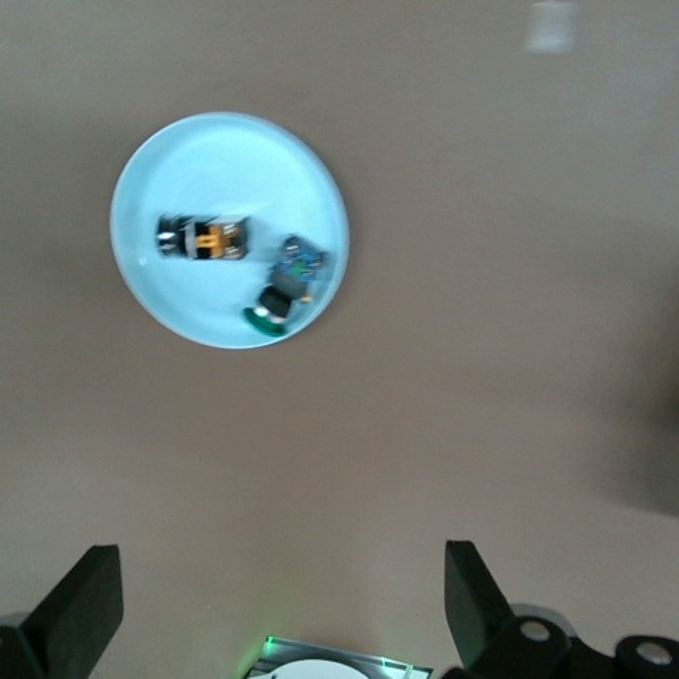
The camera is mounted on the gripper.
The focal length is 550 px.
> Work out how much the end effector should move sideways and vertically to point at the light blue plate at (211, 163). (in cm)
7.5 left / 17.9 up
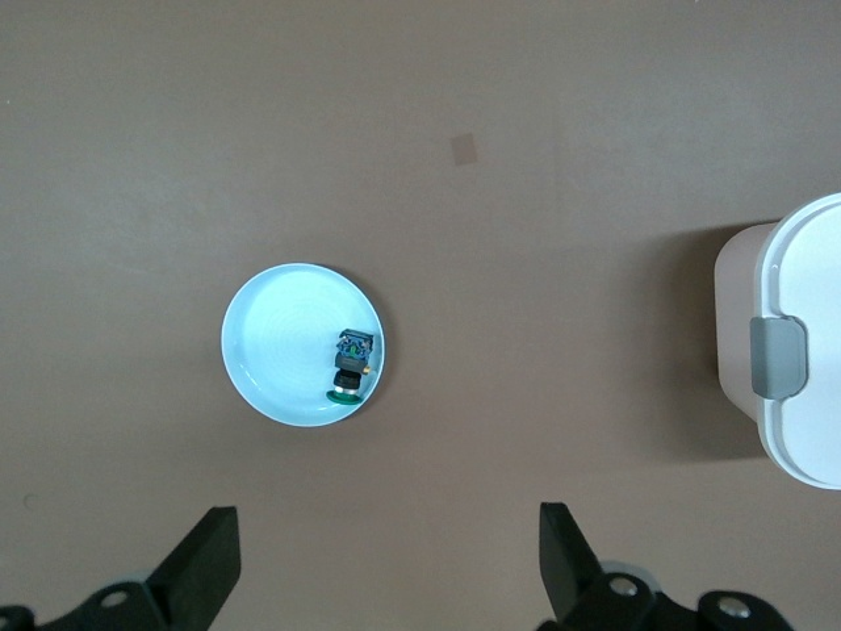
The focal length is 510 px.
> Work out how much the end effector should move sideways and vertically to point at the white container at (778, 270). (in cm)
28.2 right / 8.2 up
